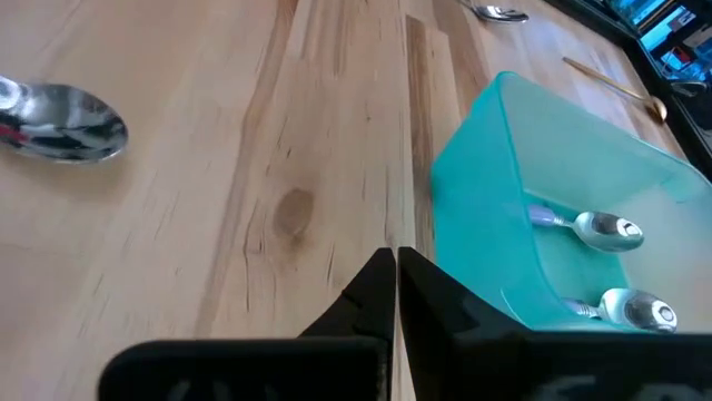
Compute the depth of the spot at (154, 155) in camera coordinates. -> The spot at (154, 155) lies at roughly 15.0 cm from the camera.
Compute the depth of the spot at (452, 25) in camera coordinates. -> The spot at (452, 25) lies at roughly 33.7 cm from the camera.
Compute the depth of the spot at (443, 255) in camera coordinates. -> The spot at (443, 255) lies at roughly 18.4 cm from the camera.
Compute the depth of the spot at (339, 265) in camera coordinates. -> The spot at (339, 265) lies at roughly 16.4 cm from the camera.
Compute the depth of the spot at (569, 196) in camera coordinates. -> The spot at (569, 196) lies at roughly 25.7 cm from the camera.
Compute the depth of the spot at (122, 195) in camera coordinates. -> The spot at (122, 195) lies at roughly 13.7 cm from the camera.
